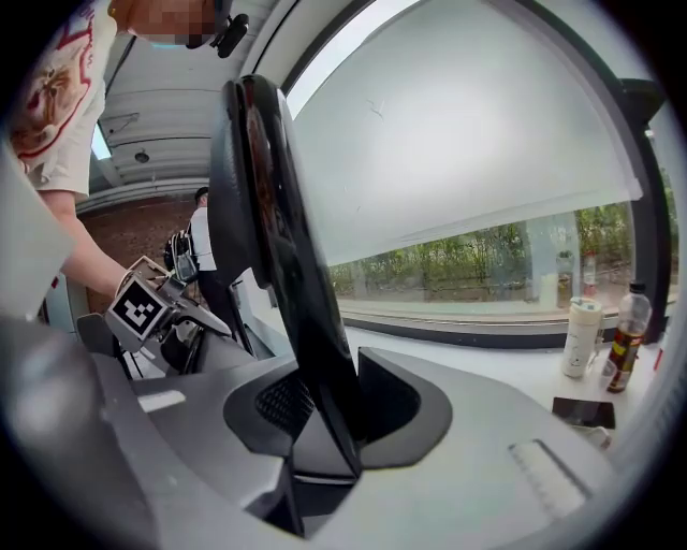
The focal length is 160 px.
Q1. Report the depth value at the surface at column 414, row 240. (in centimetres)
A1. Roughly 60.1 centimetres.

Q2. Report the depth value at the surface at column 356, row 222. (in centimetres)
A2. Roughly 79.5 centimetres.

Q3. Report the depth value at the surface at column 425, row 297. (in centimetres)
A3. Roughly 65.1 centimetres.

